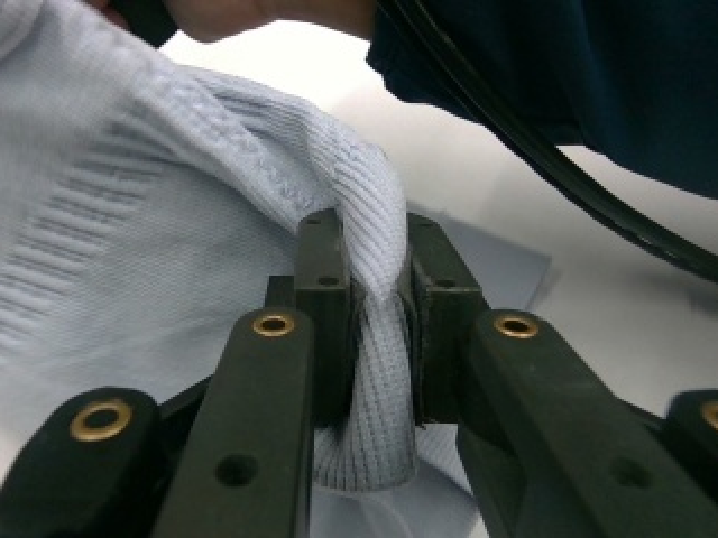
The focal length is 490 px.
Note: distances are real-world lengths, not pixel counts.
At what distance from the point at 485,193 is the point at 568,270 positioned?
63 millimetres

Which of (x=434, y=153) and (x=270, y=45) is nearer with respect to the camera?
(x=434, y=153)

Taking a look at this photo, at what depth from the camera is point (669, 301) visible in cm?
23.2

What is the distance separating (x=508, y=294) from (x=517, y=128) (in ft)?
0.29

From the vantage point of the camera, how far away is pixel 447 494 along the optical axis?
16.6 cm

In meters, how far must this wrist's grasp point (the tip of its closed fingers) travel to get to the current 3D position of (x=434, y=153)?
0.21

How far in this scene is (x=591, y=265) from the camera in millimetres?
244

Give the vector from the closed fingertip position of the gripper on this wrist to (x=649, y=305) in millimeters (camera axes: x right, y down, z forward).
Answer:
(134, 22, 122)

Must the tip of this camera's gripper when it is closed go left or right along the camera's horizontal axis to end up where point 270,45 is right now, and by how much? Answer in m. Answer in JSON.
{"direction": "left", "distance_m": 0.068}

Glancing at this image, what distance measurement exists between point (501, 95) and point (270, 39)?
0.948ft

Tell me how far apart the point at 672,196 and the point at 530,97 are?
171mm

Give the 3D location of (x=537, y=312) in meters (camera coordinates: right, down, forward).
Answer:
(0.080, 0.020, 0.224)

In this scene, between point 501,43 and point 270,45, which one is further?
point 270,45

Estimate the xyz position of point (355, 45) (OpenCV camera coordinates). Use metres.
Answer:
(-0.003, -0.173, 0.377)

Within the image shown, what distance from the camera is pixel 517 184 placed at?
0.28 meters

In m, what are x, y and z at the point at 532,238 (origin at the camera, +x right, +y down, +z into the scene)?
(0.088, -0.015, 0.254)

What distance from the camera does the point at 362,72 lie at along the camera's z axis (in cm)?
35.3

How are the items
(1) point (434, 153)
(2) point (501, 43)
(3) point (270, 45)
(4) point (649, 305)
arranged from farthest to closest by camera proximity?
(3) point (270, 45)
(1) point (434, 153)
(4) point (649, 305)
(2) point (501, 43)

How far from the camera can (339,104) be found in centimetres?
32.7

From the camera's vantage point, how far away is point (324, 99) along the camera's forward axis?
1.086 ft

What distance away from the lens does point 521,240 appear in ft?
0.83

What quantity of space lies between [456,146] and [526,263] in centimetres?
9.8

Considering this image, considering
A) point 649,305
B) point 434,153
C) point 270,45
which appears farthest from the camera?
point 270,45

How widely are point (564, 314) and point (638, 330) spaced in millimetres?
31

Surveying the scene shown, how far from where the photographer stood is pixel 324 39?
38.4 centimetres
